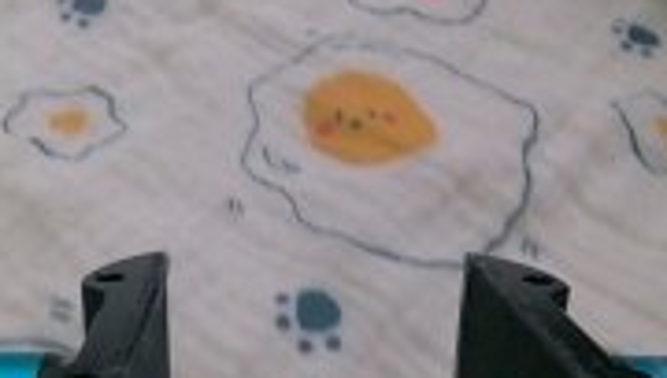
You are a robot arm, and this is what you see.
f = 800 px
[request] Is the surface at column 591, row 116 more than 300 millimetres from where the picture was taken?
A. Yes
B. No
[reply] B. No
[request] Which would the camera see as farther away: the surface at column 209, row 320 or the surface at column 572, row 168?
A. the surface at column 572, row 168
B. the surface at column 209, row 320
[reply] A. the surface at column 572, row 168
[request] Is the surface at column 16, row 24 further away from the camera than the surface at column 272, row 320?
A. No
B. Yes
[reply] B. Yes
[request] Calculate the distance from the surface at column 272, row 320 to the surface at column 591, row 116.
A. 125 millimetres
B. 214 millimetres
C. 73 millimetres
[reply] A. 125 millimetres
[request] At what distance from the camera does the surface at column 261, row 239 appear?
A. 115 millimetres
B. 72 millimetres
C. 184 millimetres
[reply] C. 184 millimetres
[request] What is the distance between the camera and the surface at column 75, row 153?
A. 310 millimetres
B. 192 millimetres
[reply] B. 192 millimetres
